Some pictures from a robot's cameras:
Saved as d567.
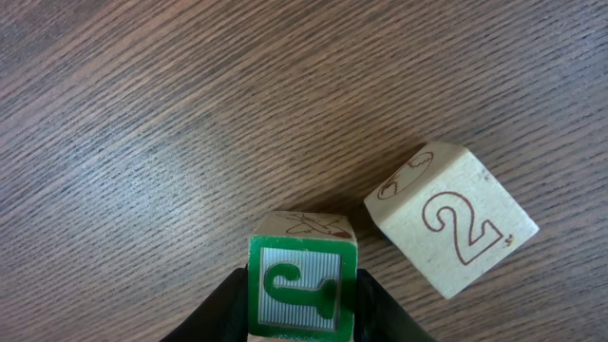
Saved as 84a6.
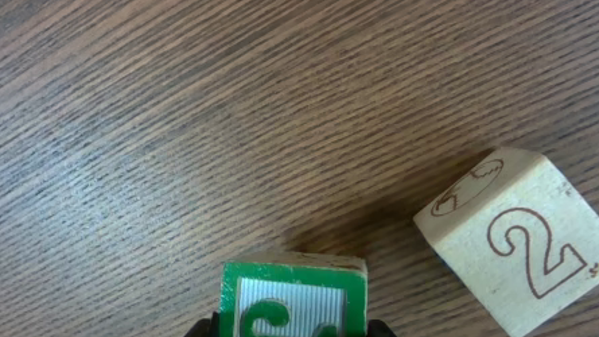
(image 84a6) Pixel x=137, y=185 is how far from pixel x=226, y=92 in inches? 1.6
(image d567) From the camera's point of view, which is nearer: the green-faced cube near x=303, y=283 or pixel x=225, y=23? green-faced cube near x=303, y=283
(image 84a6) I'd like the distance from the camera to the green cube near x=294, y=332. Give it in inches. 3.3
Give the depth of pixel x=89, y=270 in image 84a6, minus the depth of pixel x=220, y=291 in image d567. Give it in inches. 2.5
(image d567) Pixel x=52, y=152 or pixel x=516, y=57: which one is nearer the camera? pixel x=516, y=57
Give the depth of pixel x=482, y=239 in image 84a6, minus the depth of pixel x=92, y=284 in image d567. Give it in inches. -1.3
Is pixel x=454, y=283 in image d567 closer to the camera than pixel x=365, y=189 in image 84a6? yep
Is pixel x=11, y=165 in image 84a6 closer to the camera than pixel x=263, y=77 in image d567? nope
